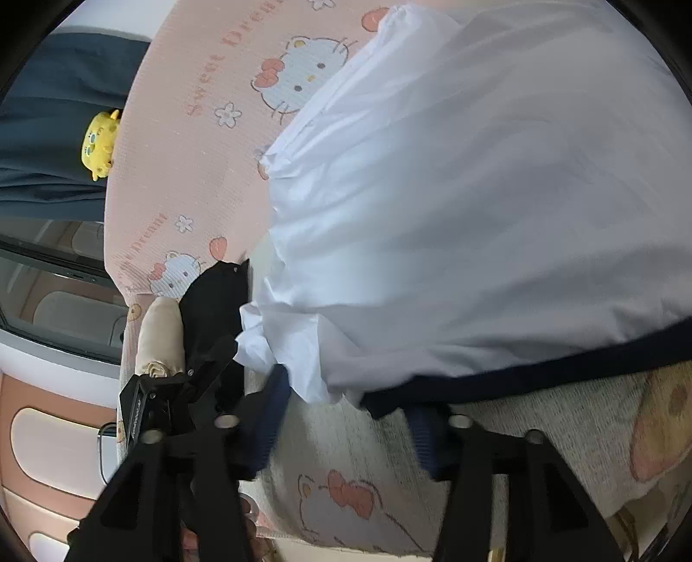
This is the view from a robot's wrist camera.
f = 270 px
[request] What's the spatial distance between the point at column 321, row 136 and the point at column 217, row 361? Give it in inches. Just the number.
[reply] 11.9
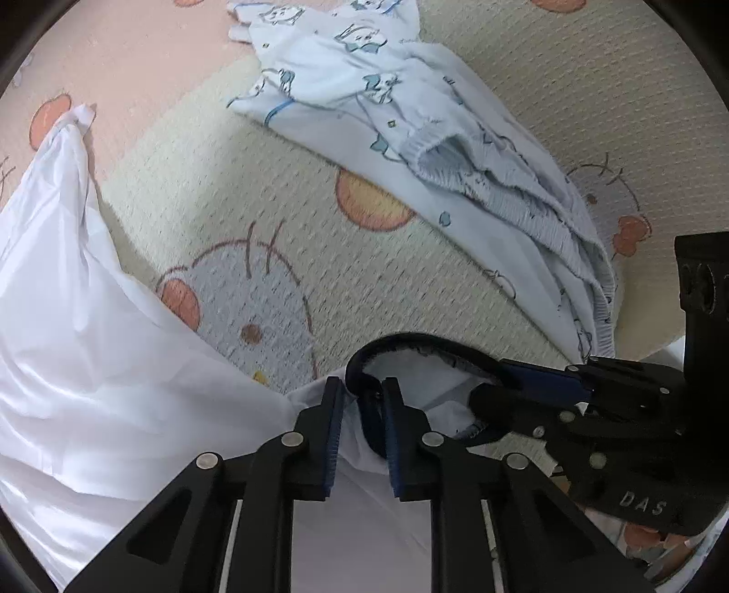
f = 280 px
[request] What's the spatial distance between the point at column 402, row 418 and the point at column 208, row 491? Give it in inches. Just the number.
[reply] 2.5
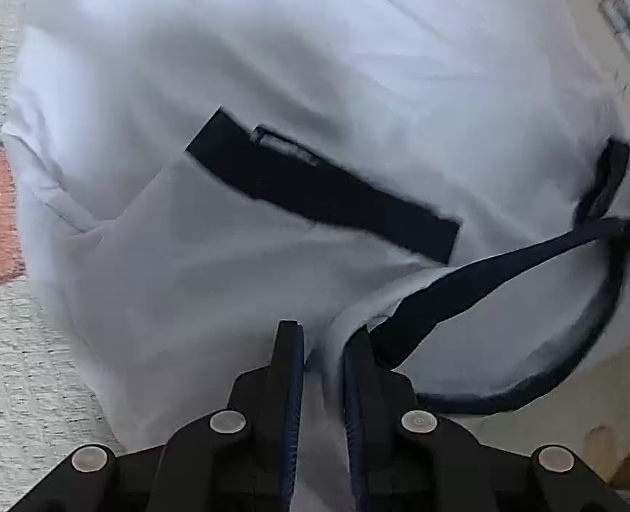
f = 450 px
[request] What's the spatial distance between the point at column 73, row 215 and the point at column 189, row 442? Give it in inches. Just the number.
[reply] 4.2
